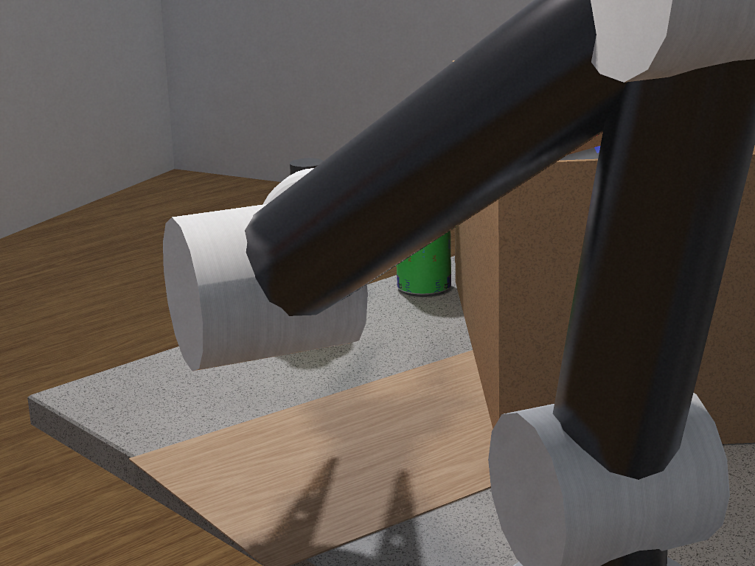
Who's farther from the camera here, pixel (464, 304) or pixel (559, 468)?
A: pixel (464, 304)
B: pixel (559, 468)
A: pixel (464, 304)
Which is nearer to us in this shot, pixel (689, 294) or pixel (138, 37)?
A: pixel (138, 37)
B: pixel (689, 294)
B: pixel (689, 294)
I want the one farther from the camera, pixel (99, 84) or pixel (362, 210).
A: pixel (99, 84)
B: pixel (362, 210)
A: pixel (99, 84)
